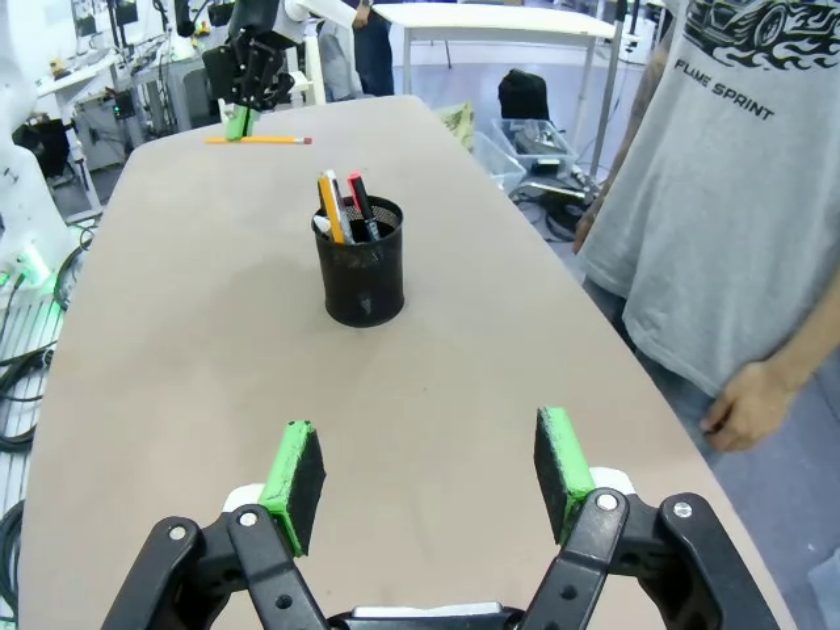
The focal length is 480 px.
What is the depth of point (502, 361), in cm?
42.4
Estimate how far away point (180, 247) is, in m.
0.544
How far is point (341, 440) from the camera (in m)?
0.364
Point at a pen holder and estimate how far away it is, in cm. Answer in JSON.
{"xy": [362, 272], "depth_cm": 40.5}
